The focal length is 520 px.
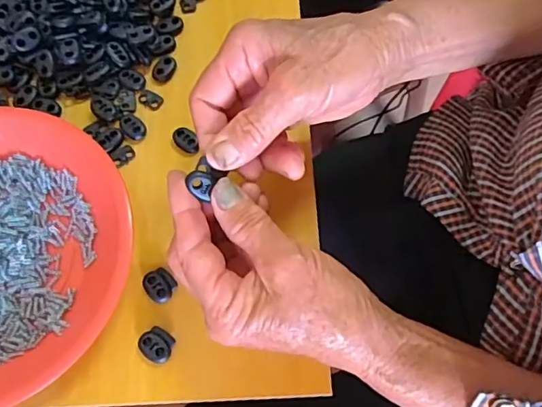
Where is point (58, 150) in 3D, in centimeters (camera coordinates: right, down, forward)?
(-14.6, -3.7, 36.0)

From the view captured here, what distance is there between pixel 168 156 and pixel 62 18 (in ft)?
0.43

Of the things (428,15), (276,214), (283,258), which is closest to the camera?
(283,258)

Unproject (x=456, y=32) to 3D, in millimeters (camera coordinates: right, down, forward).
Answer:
(112, -103, 313)

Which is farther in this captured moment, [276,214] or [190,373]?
[276,214]

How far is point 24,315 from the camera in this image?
33.0cm

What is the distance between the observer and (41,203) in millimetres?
355

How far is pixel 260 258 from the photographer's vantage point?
271 millimetres

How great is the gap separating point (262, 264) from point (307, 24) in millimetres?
130

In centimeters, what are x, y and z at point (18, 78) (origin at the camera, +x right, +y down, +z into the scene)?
(-18.8, -9.3, 38.9)

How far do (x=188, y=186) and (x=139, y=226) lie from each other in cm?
8.6

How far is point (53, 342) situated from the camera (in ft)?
1.04

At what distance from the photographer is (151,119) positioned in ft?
1.26

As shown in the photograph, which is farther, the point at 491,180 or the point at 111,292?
the point at 491,180

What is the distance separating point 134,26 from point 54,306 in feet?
0.70

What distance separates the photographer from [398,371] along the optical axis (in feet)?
0.89

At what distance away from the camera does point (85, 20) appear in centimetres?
38.9

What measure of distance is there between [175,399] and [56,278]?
11.1 centimetres

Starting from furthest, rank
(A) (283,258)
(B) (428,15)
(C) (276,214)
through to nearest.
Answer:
(C) (276,214), (B) (428,15), (A) (283,258)

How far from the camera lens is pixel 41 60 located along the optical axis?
38.6 centimetres

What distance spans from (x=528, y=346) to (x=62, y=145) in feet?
1.12

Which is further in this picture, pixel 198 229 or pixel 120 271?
pixel 120 271

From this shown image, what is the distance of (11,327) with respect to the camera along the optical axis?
32.7 centimetres
